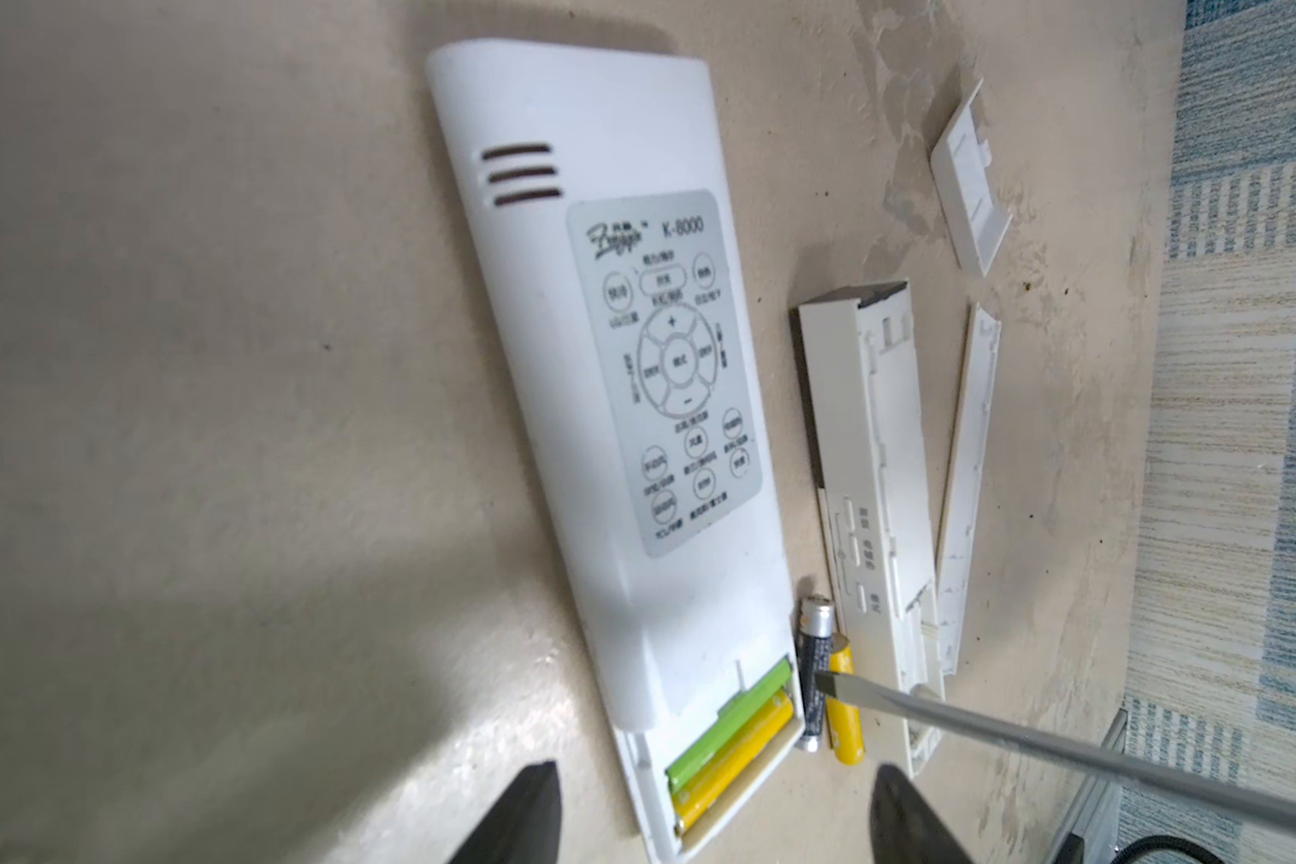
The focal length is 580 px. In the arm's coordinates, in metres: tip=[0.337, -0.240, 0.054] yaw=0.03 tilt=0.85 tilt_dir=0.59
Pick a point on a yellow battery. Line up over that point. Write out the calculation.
Yellow battery: pixel (746, 744)
Spot straight below the gripper: (574, 717)
Error right in the image ≈ 0.041 m
Error up in the image ≈ -0.015 m
Image right, in the arm's axes = (cos(yaw), sin(yaw)) = (cos(0.03), sin(0.03)) = (1.000, 0.030)
Image up, in the arm's axes = (-sin(yaw), cos(yaw)) = (-0.030, 1.000)
Move = error right * image right + error up * image up = 0.041 * (1.000, 0.030) + (-0.015) * (-0.030, 1.000) = (0.041, -0.014) m
Target = tip + move = (0.337, -0.240) + (0.041, -0.014) = (0.378, -0.254) m
Length of the move = sqrt(0.041^2 + (-0.014)^2) = 0.043 m
Lined up before moving (within 0.02 m)? 0.043 >= 0.02, so no
